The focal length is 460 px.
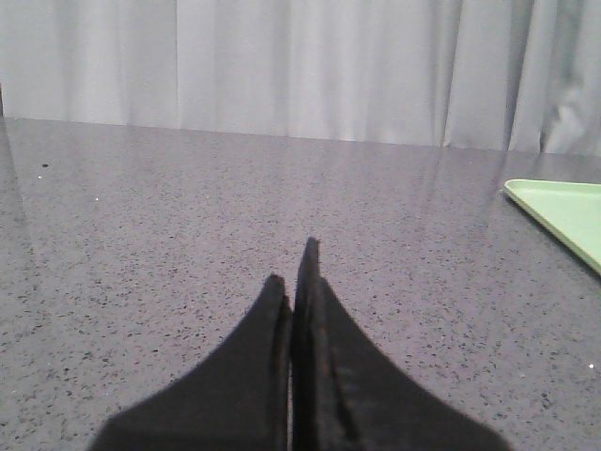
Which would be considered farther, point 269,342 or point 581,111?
point 581,111

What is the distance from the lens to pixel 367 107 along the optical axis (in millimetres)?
741

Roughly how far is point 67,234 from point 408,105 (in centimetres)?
54.5

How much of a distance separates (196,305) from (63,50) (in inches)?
23.90

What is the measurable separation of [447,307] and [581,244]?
7.25 inches

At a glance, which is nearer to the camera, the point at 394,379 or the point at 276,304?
the point at 394,379

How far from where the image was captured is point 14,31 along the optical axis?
27.99 inches

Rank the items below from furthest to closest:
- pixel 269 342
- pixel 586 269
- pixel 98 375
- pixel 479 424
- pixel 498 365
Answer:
pixel 586 269, pixel 498 365, pixel 98 375, pixel 269 342, pixel 479 424

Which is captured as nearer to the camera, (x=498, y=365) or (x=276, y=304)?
(x=276, y=304)

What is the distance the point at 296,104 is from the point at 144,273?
18.94 inches

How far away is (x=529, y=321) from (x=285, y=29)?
0.553 metres

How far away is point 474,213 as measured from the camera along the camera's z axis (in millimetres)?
471

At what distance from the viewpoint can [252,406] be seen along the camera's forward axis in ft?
0.205

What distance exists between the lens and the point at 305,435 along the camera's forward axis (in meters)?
0.079

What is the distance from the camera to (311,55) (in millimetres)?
713

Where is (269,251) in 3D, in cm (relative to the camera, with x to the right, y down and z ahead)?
(-2.5, 3.7, 36.4)

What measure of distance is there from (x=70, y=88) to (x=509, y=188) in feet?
2.166

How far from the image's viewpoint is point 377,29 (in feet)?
2.285

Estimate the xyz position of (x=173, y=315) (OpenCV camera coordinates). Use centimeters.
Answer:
(-7.7, 6.6, 27.7)

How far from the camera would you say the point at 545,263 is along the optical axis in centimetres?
37.5

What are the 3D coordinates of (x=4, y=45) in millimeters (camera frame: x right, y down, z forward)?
(-461, -247, 719)

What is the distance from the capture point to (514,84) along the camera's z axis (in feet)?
2.368

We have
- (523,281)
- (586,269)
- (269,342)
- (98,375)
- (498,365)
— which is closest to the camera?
(269,342)
